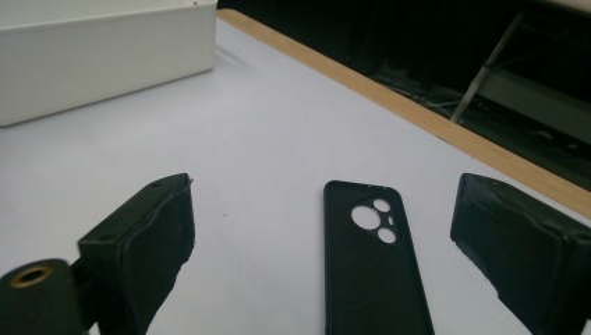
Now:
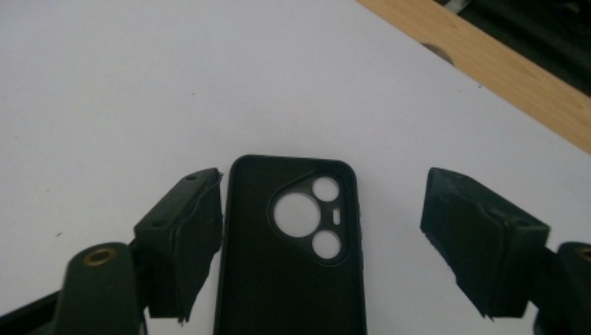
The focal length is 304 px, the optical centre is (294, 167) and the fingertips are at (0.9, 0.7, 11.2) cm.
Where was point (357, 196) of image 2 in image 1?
[404, 209]
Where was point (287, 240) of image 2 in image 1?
[362, 230]
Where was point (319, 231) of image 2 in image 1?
[381, 227]
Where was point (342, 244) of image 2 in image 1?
[396, 236]
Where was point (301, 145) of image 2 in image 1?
[363, 180]
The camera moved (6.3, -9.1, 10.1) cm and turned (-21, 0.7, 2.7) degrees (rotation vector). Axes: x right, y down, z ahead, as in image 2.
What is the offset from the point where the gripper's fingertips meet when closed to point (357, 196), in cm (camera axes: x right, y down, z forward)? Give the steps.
Match in image 1: (404, 209)
Lens distortion: small
Without the rotation = (404, 209) rotated by (21, -0.7, -2.7) degrees = (401, 91)
Shift in y = 91 - 196 = -105 px
Pixels from centre = 91 - 167 = -76 px
Depth = (focal length * move down - pixels from centre * move ahead) / shift = (304 * (-9.1) - (-76) * 10.1) / (-105) = (-2766.4 - (-767.6)) / (-105) = -1998.8 / (-105) = 19.0 cm
Right of the camera = (x - centre x) * depth / focal length = (357 - 294) * 19.0 / 304 = 3.9 cm
Down from the camera = (y - centre y) * depth / focal length = (196 - 167) * 19.0 / 304 = 1.8 cm
From the fingertips = (right, down, depth) - fingertips = (3.9, 1.8, 19.0) - (0.9, 0.7, 11.2) = (3.0, 1.1, 7.8) cm
Is that point where the fingertips would close? no
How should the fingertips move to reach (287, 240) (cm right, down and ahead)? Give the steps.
Match in image 1: (362, 230)
Lens distortion: small
Without the rotation = (362, 230) rotated by (21, -0.7, -2.7) degrees = (358, 114)
Shift in y = 114 - 240 = -126 px
Pixels from centre = 114 - 167 = -53 px
Depth = (focal length * move down - pixels from centre * move ahead) / shift = (304 * (-9.1) - (-53) * 10.1) / (-126) = (-2766.4 - (-535.3)) / (-126) = -2231.1 / (-126) = 17.7 cm
Right of the camera = (x - centre x) * depth / focal length = (287 - 294) * 17.7 / 304 = -0.4 cm
Down from the camera = (y - centre y) * depth / focal length = (240 - 167) * 17.7 / 304 = 4.3 cm
From the fingertips = (right, down, depth) - fingertips = (-0.4, 4.3, 17.7) - (0.9, 0.7, 11.2) = (-1.3, 3.6, 6.5) cm
Is that point where the fingertips would close? no
